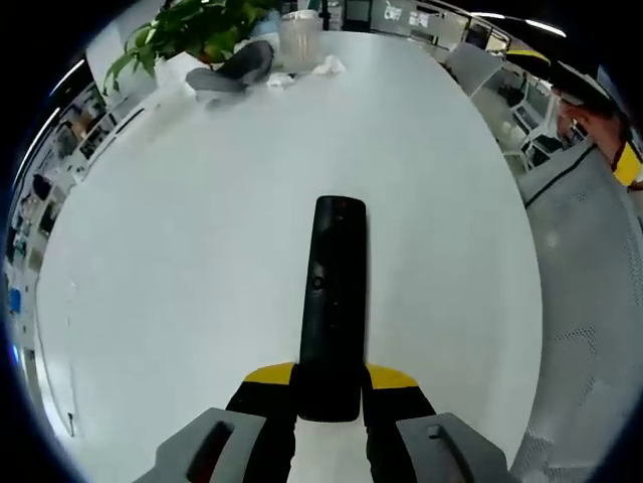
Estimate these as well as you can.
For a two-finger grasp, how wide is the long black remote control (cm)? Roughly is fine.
~4 cm.

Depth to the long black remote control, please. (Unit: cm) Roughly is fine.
~11 cm.

